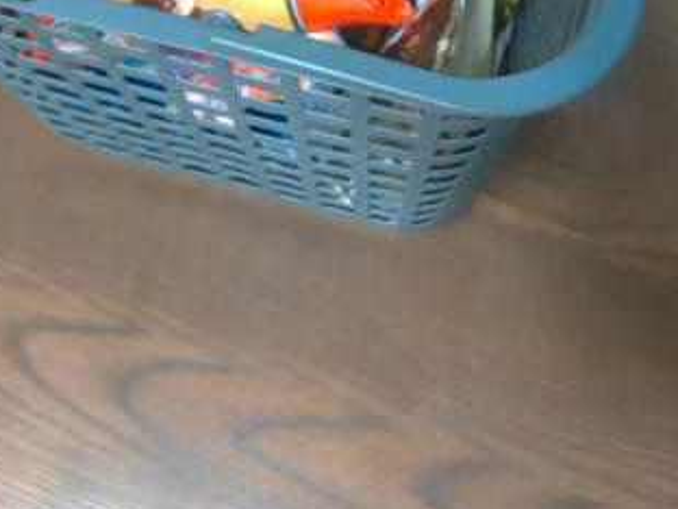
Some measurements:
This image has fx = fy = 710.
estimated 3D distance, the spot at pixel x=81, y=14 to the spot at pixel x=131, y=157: 276 mm
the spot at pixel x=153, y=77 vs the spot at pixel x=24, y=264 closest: the spot at pixel x=153, y=77
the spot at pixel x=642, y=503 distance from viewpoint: 494 mm
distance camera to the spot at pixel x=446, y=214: 521 mm
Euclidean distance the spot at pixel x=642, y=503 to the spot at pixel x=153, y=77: 427 mm
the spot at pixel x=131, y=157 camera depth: 582 mm
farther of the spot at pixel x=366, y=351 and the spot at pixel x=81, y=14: the spot at pixel x=366, y=351
